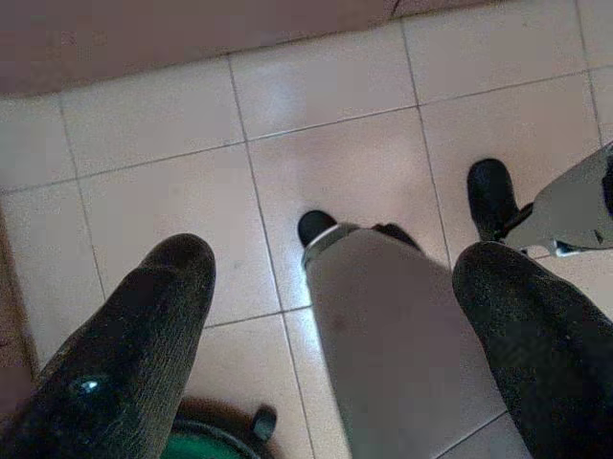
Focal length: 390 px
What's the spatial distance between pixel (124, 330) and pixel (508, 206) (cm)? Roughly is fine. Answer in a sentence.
The actual distance between pixel (124, 330) and pixel (508, 206) is close to 59 cm.

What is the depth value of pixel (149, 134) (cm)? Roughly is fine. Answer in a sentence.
The range from the camera to pixel (149, 134) is 61 cm.

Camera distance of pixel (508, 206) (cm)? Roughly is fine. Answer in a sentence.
Measured from the camera, pixel (508, 206) is 56 cm away.

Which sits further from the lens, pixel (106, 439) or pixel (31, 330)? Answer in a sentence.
Of pixel (31, 330) and pixel (106, 439), the one sitting further away is pixel (31, 330).

